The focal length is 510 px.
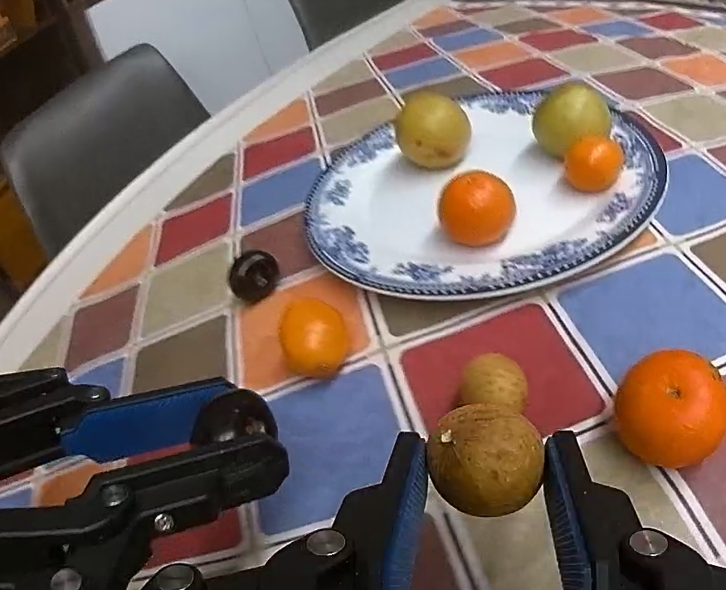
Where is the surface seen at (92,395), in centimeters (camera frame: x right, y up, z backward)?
(-8.7, -3.0, -14.3)

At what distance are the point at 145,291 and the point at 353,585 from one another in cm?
31.1

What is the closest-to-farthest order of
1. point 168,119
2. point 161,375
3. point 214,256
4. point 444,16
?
point 161,375 < point 214,256 < point 444,16 < point 168,119

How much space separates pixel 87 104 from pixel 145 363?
724 mm

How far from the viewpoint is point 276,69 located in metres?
1.21

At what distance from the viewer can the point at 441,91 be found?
0.43 m

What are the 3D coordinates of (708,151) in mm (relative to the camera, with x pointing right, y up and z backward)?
(215, 96, -263)

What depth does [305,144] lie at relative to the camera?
425 mm

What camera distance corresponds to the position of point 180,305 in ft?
1.03

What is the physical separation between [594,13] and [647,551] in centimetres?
64.6

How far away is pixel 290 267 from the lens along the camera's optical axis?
0.30 meters

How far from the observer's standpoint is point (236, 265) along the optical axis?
11.01 inches

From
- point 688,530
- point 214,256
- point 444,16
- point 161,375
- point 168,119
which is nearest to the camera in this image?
point 688,530

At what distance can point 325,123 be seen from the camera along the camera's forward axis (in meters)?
0.45

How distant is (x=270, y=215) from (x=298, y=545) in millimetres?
295

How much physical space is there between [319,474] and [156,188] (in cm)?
38.3

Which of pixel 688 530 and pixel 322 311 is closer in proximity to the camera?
pixel 688 530

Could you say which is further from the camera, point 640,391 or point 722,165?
point 722,165

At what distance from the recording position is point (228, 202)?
15.39 inches

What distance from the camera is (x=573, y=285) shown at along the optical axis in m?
0.22

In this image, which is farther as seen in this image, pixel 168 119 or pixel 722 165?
pixel 168 119

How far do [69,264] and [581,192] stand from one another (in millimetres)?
440

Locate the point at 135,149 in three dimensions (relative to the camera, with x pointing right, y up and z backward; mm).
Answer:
(-418, 253, -828)
